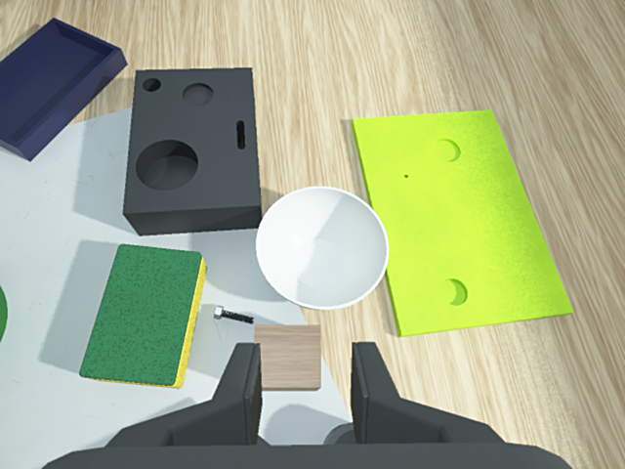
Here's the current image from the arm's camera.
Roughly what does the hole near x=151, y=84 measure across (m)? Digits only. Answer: 0.016
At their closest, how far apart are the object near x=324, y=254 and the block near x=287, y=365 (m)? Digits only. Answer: 0.010
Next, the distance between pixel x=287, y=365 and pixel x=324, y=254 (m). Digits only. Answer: 0.105
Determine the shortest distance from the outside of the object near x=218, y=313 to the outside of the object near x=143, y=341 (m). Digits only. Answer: 0.013
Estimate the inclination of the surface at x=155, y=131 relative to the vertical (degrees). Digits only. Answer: 90
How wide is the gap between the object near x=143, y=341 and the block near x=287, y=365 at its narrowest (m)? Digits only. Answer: 0.047
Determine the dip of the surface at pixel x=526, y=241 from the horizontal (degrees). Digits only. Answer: 0
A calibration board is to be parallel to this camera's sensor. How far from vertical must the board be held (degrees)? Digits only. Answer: 65
